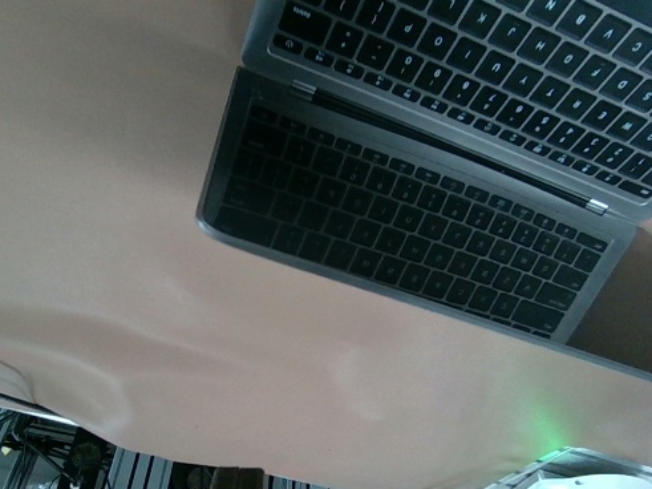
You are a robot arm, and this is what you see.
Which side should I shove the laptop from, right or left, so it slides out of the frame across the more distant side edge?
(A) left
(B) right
B
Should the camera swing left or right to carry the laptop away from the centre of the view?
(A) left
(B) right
A
